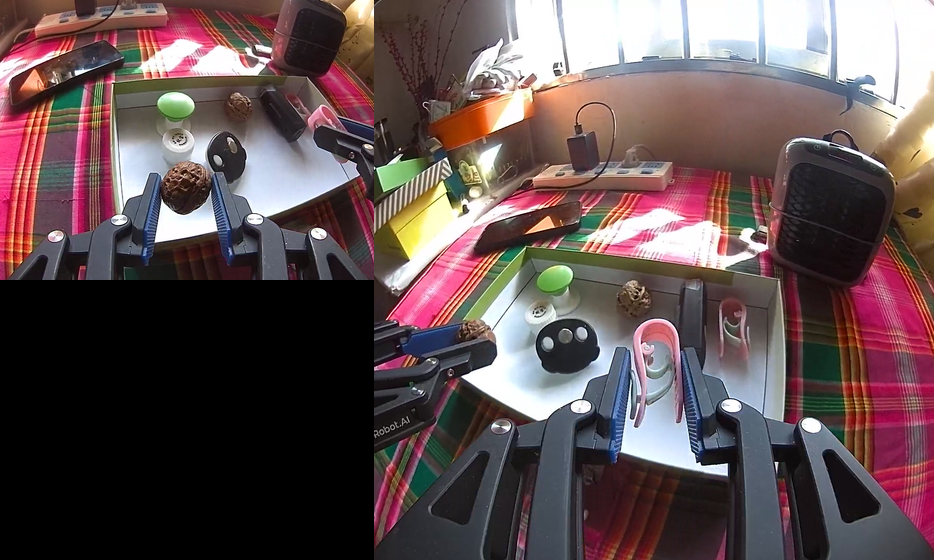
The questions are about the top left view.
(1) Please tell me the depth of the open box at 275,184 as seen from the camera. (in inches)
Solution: 7.0 in or so.
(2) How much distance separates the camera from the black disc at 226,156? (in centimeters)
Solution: I'd say 16.7 cm.
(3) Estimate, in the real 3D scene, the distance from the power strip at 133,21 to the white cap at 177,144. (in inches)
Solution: I get 10.8 in.
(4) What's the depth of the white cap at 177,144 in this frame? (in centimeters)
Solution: 17.2 cm or so.
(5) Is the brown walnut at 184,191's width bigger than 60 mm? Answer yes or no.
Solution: No
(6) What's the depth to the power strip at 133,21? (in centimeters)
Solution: I'd estimate 34.0 cm.
